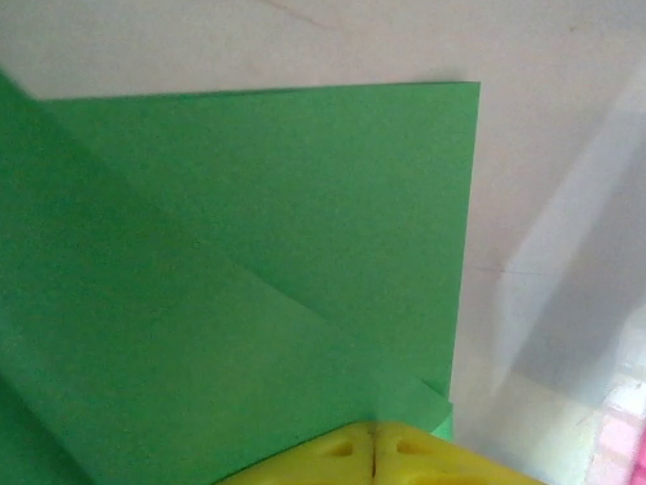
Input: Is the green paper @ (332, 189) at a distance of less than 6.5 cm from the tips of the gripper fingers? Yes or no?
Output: yes
